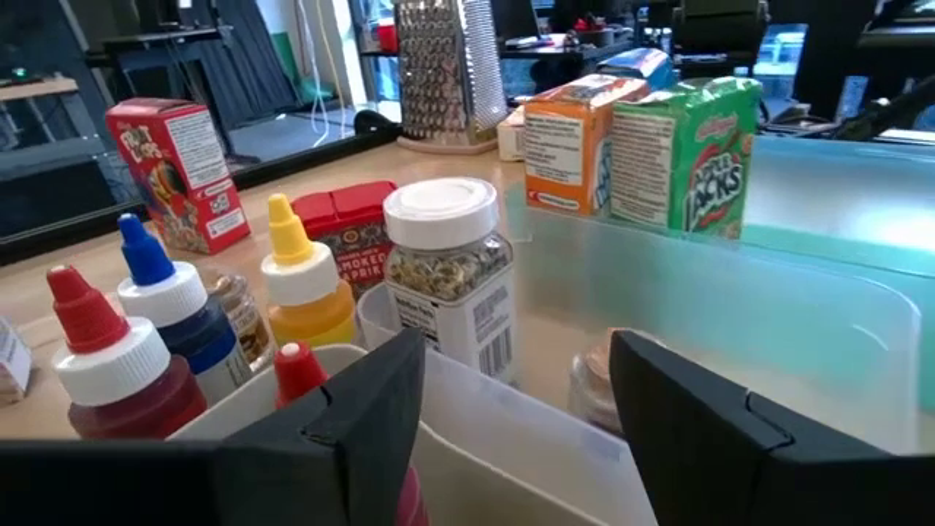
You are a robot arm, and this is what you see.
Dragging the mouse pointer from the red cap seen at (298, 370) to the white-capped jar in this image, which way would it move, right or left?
Right.
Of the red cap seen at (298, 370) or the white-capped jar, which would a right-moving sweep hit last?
The white-capped jar.
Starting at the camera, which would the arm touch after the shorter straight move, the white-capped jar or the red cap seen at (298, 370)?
The red cap.
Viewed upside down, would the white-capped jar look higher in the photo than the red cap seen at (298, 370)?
No.
